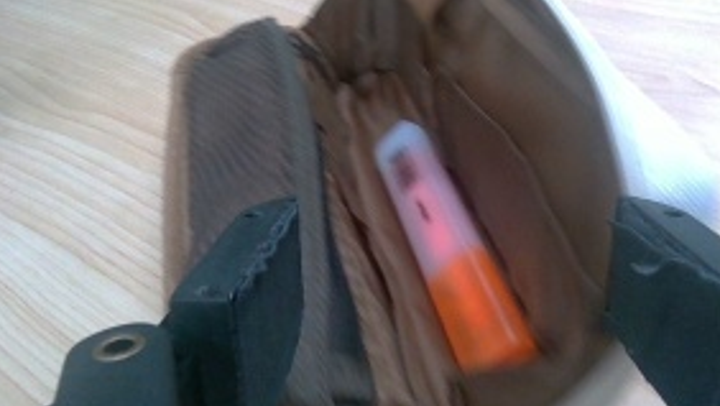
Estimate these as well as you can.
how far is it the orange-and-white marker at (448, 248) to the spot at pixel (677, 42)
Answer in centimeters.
~19.9 cm.
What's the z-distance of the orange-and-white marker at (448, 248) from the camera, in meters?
~0.194 m.
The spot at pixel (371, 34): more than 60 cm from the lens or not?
No.
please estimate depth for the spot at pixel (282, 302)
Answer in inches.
~3.5 in.
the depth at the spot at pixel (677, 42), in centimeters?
~28.7 cm.
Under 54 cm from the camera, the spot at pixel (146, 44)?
Yes.
